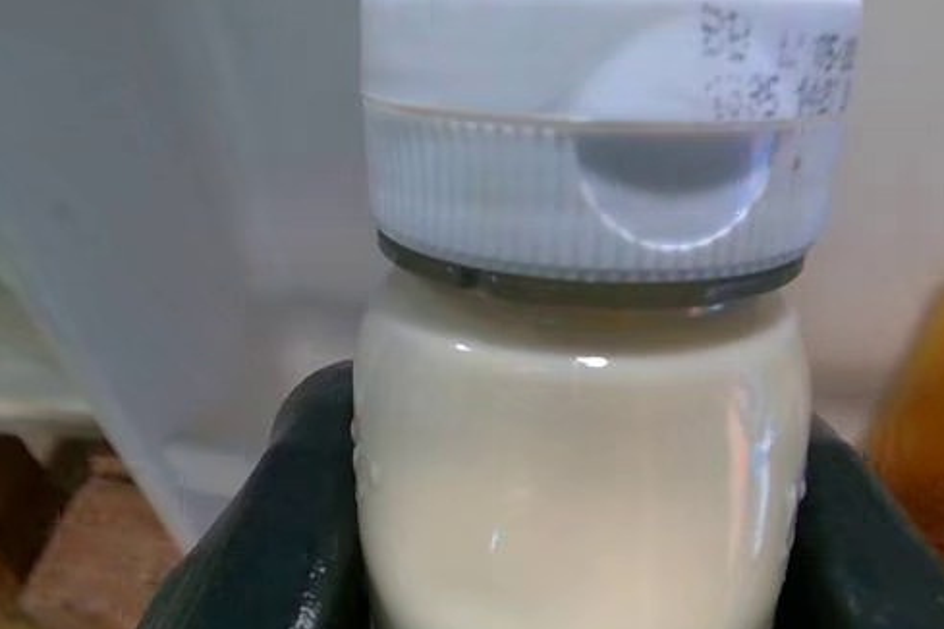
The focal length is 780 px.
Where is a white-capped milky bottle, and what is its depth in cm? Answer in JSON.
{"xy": [601, 151], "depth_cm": 5.5}
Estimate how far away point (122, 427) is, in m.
0.256
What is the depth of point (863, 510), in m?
0.065
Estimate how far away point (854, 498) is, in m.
0.066
